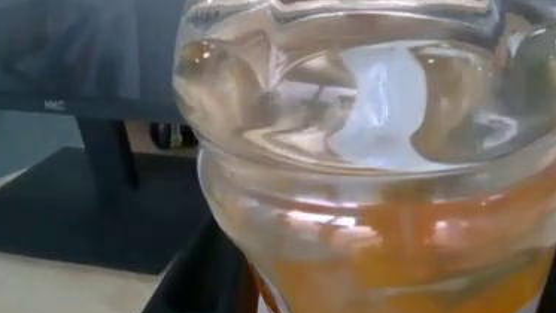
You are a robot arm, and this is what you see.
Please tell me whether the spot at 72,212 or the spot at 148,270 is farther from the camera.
The spot at 72,212.
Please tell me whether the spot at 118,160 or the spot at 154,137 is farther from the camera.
The spot at 154,137.
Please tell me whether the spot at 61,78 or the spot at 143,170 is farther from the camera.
The spot at 143,170.
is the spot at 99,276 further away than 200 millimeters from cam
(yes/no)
Yes.
